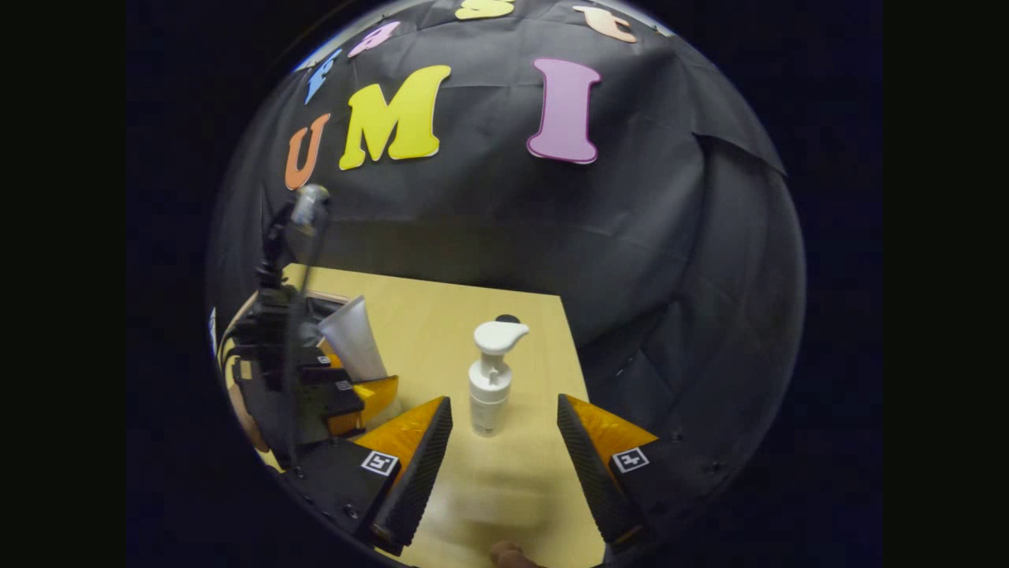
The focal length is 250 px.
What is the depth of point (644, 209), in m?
0.52
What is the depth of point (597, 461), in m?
0.07
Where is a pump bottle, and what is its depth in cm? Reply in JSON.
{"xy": [490, 379], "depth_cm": 22.2}
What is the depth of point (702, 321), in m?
0.54
